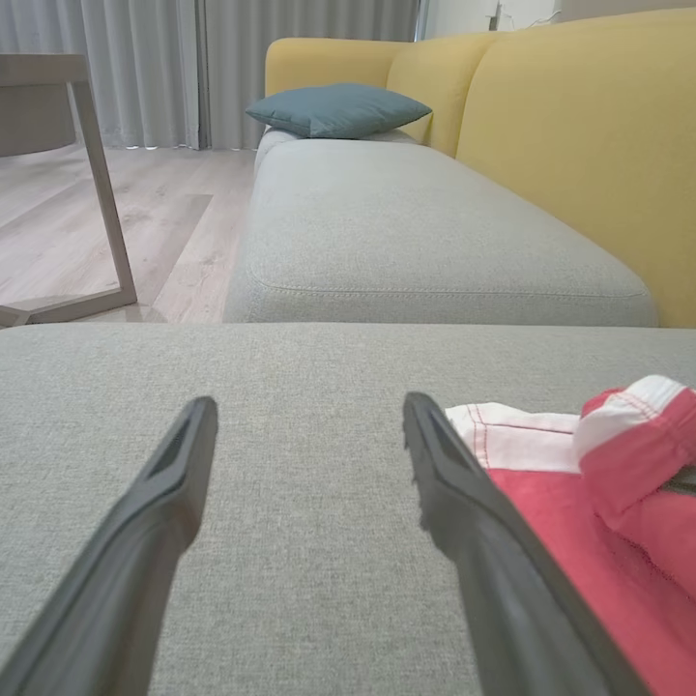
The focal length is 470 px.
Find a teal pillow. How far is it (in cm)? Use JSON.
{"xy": [348, 109], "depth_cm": 150.7}
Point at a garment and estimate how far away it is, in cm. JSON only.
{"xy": [687, 571], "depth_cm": 17.0}
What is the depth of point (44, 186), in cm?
231.2
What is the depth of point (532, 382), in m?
0.320
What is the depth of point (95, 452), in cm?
25.8
